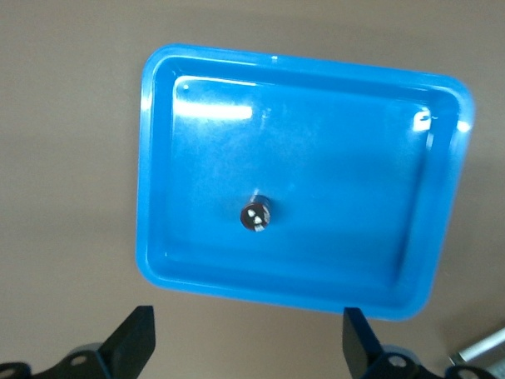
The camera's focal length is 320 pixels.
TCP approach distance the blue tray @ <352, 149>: 20.3 cm.
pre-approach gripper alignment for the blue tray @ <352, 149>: Right: 10.2 cm, up: 10.5 cm.
